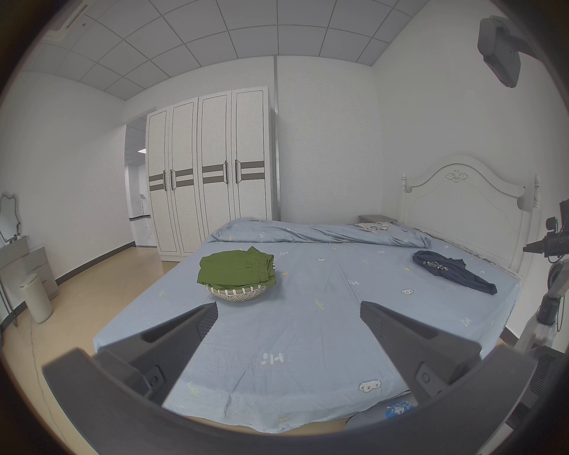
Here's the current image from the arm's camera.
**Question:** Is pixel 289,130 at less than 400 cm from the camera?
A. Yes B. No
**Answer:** A.

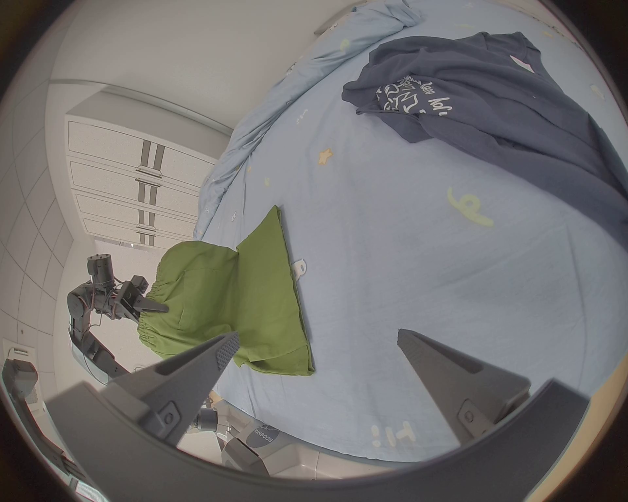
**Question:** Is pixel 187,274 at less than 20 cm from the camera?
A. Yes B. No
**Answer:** B.

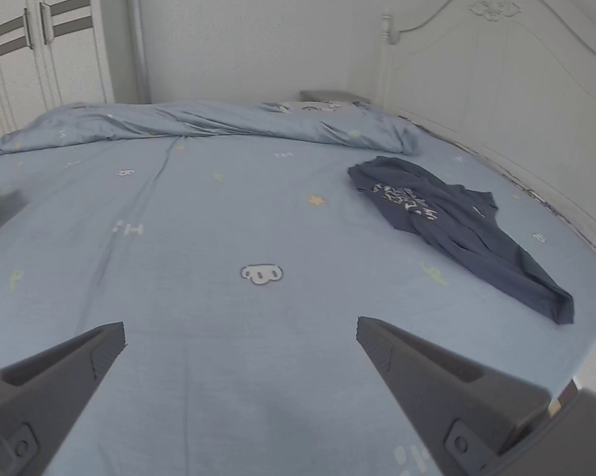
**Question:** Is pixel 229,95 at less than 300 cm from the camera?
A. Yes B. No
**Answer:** A.

